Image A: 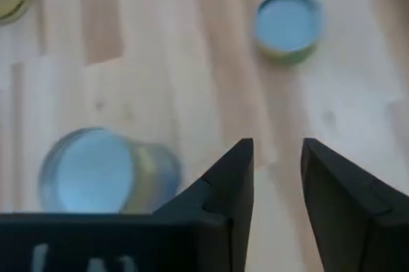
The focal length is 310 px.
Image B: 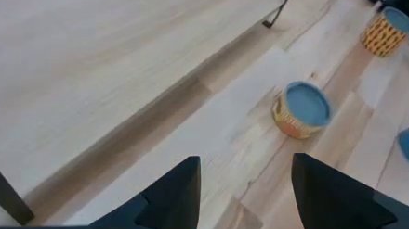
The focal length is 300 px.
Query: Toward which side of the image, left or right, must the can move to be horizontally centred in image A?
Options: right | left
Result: right
